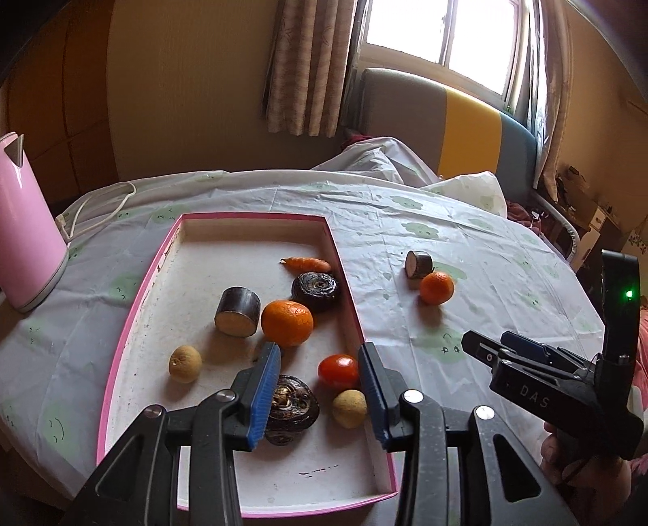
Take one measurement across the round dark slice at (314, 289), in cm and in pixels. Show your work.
Physical size ≈ 4.1 cm
Opposite edges: (296, 277), (334, 302)
Size in pixels = √((334 − 296)² + (302 − 277)²) = 45 px
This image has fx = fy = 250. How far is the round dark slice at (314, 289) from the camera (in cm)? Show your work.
Distance from the camera = focal length × physical size ÷ size in pixels = 250 × 4.1 ÷ 45 = 22.8 cm
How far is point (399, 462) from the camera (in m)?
0.139
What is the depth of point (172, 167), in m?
1.162
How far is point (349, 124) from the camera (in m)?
1.012
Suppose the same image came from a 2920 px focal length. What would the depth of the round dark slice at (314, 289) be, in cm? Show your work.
Distance from the camera = focal length × physical size ÷ size in pixels = 2920 × 4.1 ÷ 45 = 266.0 cm
